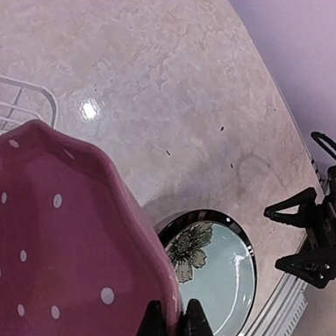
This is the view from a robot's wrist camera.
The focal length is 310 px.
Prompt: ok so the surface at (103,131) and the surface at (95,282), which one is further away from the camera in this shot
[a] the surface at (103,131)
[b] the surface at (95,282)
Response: [a] the surface at (103,131)

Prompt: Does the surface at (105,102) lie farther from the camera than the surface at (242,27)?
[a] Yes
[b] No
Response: [b] No

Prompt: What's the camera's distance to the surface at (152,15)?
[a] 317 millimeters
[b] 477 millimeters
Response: [b] 477 millimeters

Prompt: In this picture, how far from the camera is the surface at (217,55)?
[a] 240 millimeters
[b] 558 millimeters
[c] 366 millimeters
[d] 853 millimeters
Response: [b] 558 millimeters

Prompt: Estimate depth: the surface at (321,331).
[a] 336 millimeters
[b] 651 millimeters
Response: [b] 651 millimeters

